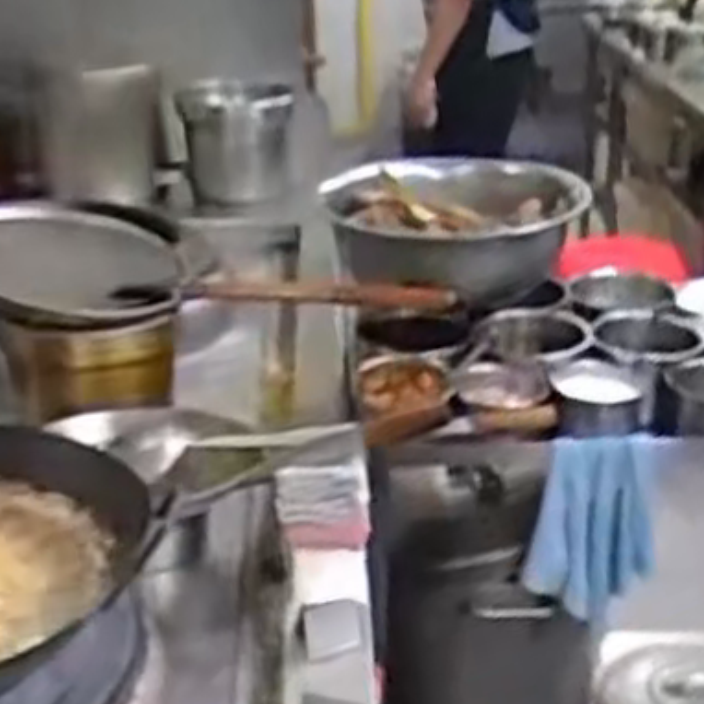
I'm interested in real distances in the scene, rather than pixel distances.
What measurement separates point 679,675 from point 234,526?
812 mm

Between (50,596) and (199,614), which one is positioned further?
(199,614)

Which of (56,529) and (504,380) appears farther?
(504,380)

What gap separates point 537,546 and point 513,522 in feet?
0.287

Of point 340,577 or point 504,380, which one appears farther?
point 504,380

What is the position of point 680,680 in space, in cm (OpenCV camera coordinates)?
(47.1, 47.1, 183.6)

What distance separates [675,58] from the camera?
2.839 meters

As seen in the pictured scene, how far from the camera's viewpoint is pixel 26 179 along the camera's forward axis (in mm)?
2348

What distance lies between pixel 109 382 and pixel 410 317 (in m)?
0.356

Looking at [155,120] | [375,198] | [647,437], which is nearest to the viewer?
[647,437]

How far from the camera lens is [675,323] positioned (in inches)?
62.81

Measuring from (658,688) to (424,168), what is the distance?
2.637 feet

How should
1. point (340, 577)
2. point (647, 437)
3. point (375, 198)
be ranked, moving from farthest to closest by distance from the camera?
point (375, 198)
point (647, 437)
point (340, 577)

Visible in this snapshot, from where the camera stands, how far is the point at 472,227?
1584mm

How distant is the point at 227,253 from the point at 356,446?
881 mm

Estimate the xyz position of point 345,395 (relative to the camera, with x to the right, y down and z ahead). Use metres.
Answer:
(-0.008, 0.055, 1.657)

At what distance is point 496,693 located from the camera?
1.721m

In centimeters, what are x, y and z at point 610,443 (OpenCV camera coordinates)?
(30.3, 10.7, 151.4)

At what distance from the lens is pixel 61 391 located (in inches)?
59.30

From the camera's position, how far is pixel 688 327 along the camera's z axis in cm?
157.1

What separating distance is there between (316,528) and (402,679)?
0.424m

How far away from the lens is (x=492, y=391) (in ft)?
5.006

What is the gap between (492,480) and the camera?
5.622ft
